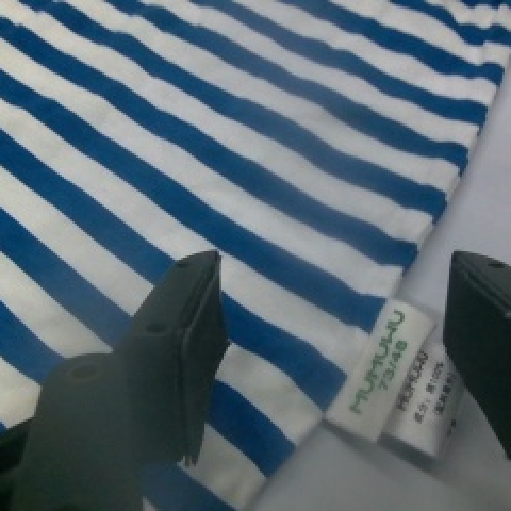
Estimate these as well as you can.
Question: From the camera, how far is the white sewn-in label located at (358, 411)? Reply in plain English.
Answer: Looking through the camera, the white sewn-in label located at (358, 411) is about 10.3 cm away.

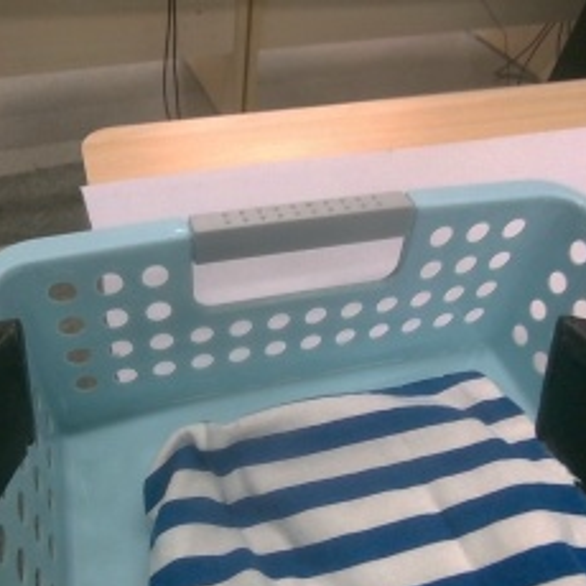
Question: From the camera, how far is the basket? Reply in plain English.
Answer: Looking through the camera, the basket is about 21.2 cm away.

